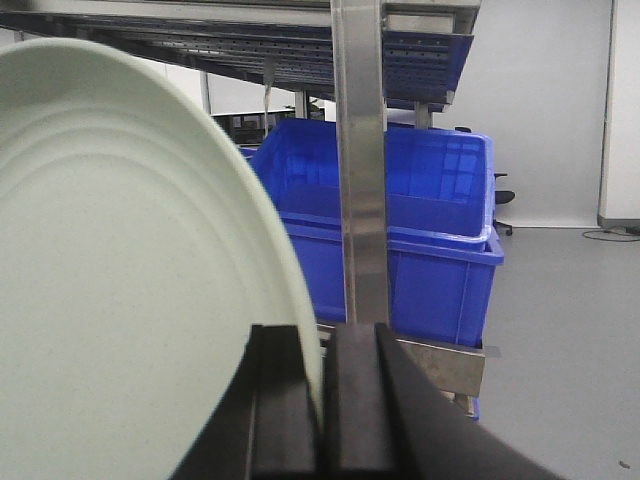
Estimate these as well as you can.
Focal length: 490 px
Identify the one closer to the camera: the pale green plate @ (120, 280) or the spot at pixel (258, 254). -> the spot at pixel (258, 254)
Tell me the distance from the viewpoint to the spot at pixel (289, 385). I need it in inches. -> ~3.5 inches
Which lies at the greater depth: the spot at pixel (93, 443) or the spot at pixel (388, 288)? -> the spot at pixel (388, 288)
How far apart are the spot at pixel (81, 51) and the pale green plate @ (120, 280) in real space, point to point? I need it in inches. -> ~2.8 inches
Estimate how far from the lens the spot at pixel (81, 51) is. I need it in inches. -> ~5.7 inches
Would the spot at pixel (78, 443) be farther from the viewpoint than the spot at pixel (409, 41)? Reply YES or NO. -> NO
